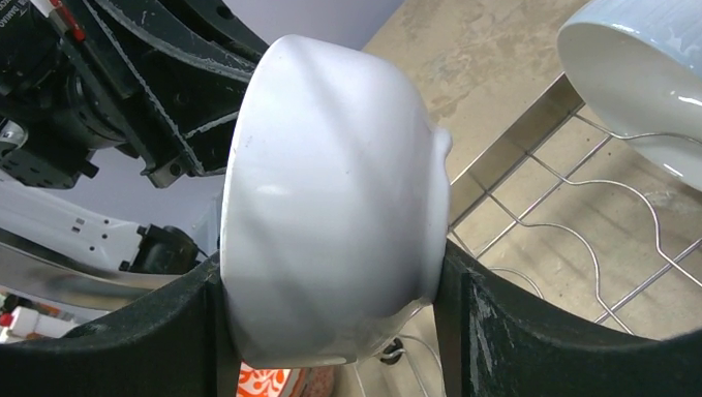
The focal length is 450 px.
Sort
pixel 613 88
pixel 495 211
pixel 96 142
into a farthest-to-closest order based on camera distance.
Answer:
pixel 495 211
pixel 96 142
pixel 613 88

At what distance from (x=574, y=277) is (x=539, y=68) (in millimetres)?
212

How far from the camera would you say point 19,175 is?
0.999ft

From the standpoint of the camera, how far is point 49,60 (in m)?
0.24

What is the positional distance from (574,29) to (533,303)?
174mm

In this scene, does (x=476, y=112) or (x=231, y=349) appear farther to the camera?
(x=476, y=112)

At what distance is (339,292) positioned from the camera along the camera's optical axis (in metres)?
0.11

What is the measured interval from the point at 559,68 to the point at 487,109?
0.238 feet

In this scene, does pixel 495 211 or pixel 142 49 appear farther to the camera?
pixel 495 211

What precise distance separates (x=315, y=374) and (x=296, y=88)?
0.29 metres

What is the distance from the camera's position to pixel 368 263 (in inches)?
4.18

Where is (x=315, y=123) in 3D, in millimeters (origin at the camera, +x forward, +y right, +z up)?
(110, -9, 18)

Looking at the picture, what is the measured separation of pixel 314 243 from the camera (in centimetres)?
10.4

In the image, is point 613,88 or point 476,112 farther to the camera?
point 476,112

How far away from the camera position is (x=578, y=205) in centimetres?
32.1

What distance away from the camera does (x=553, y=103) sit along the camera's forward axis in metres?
0.30

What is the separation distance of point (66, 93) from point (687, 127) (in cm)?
34.6

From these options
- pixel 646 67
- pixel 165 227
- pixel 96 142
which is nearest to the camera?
pixel 646 67

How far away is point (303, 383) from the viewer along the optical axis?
344 millimetres

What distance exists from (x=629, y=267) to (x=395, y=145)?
9.25 inches

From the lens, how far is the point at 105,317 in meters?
0.08

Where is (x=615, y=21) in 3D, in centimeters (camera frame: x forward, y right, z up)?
(18.4, 10.9, 7.3)

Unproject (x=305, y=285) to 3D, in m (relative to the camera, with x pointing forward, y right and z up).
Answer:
(0.105, -0.011, -0.020)
